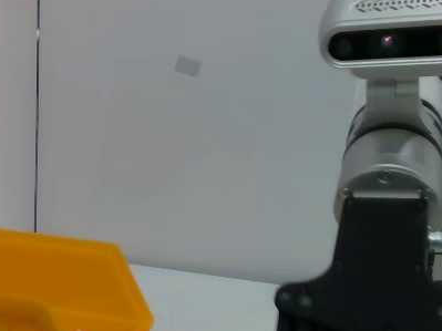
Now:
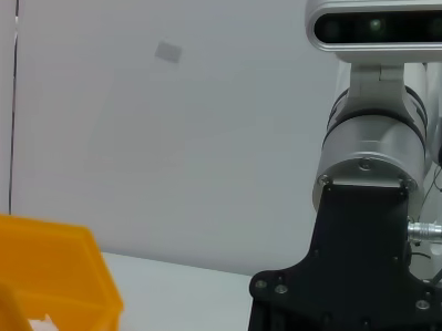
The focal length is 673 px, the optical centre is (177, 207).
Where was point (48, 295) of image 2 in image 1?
[79, 310]
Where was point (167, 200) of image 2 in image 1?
[190, 211]
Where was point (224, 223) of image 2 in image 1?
[246, 232]
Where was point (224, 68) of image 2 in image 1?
[242, 79]
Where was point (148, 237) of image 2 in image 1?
[172, 248]
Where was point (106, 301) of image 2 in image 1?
[136, 316]
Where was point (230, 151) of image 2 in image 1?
[251, 161]
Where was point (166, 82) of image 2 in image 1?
[186, 95]
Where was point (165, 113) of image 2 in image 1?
[185, 125]
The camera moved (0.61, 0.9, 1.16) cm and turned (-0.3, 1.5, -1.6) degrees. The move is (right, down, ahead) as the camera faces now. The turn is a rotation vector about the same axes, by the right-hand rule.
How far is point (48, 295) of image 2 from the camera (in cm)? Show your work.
Same point in image 1: (79, 310)
Lens distortion: small
Corrected for the turn = (79, 310) rotated by (0.3, -1.5, 1.6) degrees = (58, 304)
Shift in x = 58 − 48 = 10 px
Pixels from centre = 58 − 177 = -119 px
Depth = (focal length × move right − pixels from centre × move ahead) ÷ shift = (673 × 0.61 − (-119) × 1.16) ÷ 10 = (410.53 − (-138.04)) ÷ 10 = 548.57 ÷ 10 = 54.9 cm
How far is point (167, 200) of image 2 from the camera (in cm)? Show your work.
Same point in image 1: (190, 211)
Lens distortion: small
Corrected for the turn = (190, 211) rotated by (0.3, -1.5, 1.6) degrees = (172, 208)
Shift in y = 208 − 200 = 8 px, too small to triangulate
Depth ≈ 86.5 cm
